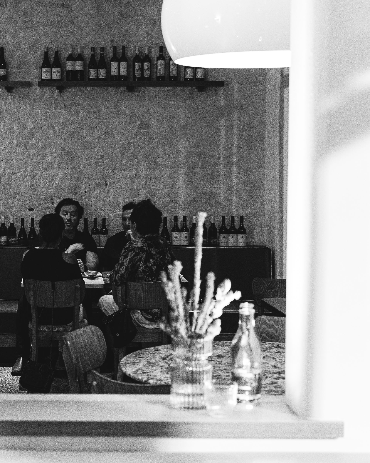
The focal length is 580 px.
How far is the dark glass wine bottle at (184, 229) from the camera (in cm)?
589.1
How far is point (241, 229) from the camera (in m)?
5.96
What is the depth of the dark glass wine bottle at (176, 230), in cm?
589.8
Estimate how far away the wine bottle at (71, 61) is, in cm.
591.0
